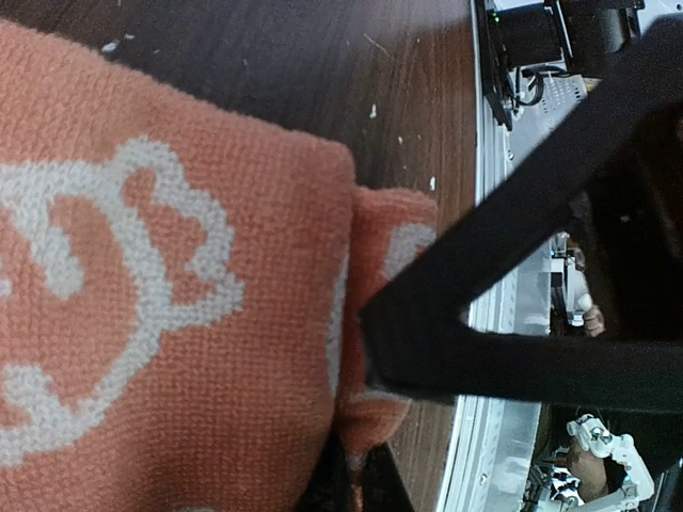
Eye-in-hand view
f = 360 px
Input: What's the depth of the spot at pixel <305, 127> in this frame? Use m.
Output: Approximately 0.093 m.
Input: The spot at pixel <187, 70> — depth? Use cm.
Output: 6.3 cm, roughly.
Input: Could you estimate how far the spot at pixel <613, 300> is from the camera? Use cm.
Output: It's about 7.8 cm away.
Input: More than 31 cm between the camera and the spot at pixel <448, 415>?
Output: Nope.
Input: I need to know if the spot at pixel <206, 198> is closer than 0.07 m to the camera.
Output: Yep.
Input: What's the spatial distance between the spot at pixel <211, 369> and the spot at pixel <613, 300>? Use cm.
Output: The distance is about 9.6 cm.
